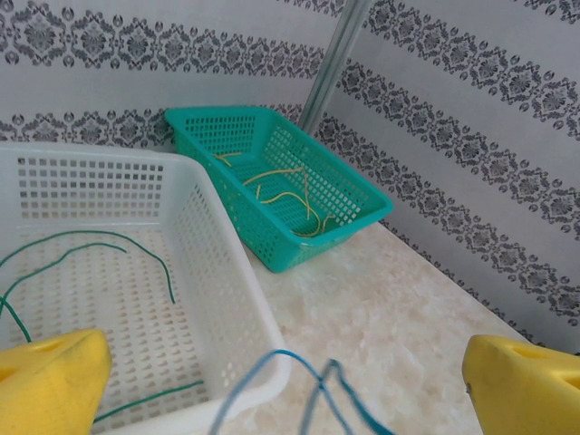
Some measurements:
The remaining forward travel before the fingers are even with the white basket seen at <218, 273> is 267 millimeters.
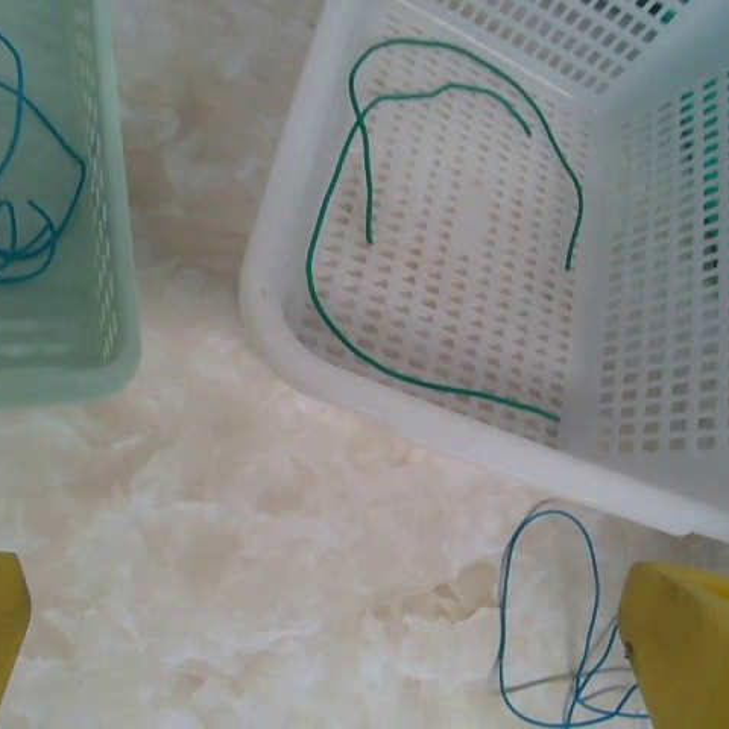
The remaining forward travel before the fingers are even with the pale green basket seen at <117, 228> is 142 millimeters.
